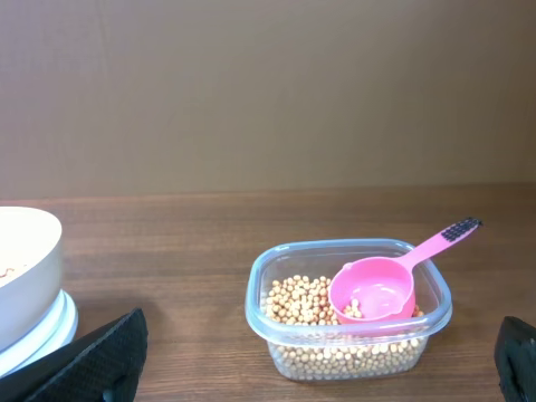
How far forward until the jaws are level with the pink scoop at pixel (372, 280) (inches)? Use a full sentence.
The remaining forward travel before the fingers are even with the pink scoop at pixel (372, 280) is 8.0 in.
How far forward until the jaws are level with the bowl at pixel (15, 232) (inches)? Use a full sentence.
The remaining forward travel before the fingers are even with the bowl at pixel (15, 232) is 8.7 in.
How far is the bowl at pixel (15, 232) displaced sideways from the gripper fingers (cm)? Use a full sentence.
To line the gripper up with the bowl at pixel (15, 232), it needs to move 29.1 cm to the left.
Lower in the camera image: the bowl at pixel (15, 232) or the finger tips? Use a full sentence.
The finger tips are lower in the camera image.
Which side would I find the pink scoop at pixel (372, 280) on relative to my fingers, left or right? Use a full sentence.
With respect to the fingers, the pink scoop at pixel (372, 280) is located on the right.
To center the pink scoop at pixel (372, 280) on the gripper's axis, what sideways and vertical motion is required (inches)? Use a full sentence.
The in-plane displacement from the gripper axis to the pink scoop at pixel (372, 280) amounts to 1.8 in to the right and 5.4 in down.
